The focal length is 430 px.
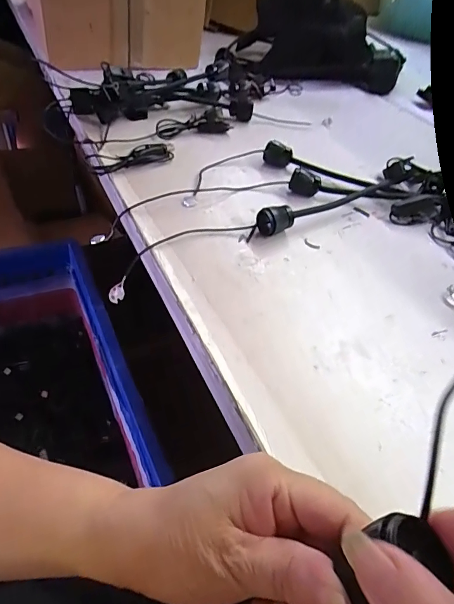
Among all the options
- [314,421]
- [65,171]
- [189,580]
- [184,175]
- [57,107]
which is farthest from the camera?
[65,171]

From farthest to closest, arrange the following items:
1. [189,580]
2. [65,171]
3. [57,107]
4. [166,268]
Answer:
1. [65,171]
2. [57,107]
3. [166,268]
4. [189,580]

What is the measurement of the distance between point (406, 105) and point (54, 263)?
76.1cm

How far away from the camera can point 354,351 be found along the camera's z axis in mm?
339

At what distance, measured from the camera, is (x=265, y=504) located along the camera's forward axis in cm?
17.3

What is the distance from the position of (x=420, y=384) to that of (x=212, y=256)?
0.677ft

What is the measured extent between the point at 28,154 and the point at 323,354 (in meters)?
1.202

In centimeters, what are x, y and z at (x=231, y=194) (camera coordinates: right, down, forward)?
(0.5, -12.3, 48.9)

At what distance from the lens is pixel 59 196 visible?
130.6 centimetres

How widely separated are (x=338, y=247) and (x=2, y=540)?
0.373m

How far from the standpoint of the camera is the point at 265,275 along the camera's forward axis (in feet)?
1.317

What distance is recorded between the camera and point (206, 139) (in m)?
0.581

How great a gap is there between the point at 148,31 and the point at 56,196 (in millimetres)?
704

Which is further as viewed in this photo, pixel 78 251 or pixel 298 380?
pixel 78 251

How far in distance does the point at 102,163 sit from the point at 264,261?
0.746 feet

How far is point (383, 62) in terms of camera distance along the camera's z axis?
0.804 meters

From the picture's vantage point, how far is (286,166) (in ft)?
1.809

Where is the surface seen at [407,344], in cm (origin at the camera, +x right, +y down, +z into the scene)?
(14.7, 3.5, 35.2)

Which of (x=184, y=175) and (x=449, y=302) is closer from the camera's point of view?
(x=449, y=302)

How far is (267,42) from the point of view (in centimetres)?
84.3

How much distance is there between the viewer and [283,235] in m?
0.443

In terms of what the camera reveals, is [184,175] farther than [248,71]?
No

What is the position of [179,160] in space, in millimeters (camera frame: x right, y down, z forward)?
(-60, -176, 536)
